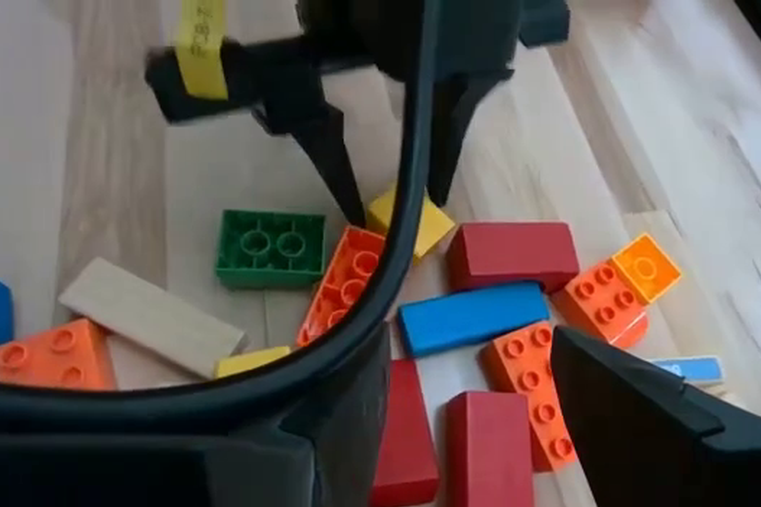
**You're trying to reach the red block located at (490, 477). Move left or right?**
Right.

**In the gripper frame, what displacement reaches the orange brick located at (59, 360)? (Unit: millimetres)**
156 millimetres left, 43 millimetres down, 60 millimetres forward.

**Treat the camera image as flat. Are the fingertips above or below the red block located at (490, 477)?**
Above.

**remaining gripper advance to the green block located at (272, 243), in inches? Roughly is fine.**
5 inches.

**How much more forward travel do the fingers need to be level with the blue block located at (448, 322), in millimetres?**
107 millimetres.

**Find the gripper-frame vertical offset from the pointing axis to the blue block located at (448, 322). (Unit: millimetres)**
51 millimetres down.

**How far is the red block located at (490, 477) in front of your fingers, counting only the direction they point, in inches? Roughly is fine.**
2 inches.

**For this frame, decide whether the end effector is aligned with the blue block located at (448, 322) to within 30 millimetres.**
No.

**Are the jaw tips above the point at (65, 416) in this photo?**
Yes.

